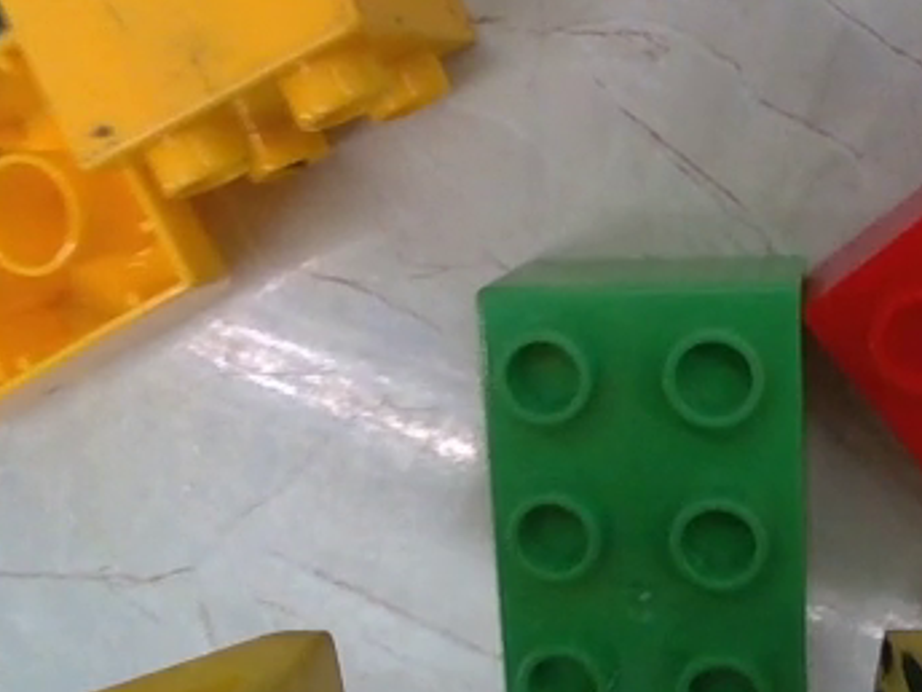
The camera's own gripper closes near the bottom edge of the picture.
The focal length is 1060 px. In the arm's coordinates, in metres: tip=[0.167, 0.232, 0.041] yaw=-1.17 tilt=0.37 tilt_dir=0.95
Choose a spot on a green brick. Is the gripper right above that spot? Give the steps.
Green brick: pixel (649, 529)
Spot straight below the gripper: (628, 631)
Gap right in the picture ≈ 0.002 m
Gap up in the picture ≈ 0.011 m
Picture right, in the arm's axes = (cos(yaw), sin(yaw)) = (cos(-1.17), sin(-1.17)) = (0.390, -0.921)
Picture up, in the arm's axes = (-sin(yaw), cos(yaw)) = (0.921, 0.390)
Move = gap right × picture right + gap up × picture up = 0.002 × (0.390, -0.921) + 0.011 × (0.921, 0.390) = (0.011, 0.002) m
New position = tip + move = (0.167, 0.232) + (0.011, 0.002) = (0.178, 0.234) m
Length of the move = √(0.011² + 0.002²) = 0.011 m
Lined up (within 0.02 m)? 0.011 < 0.02, so yes
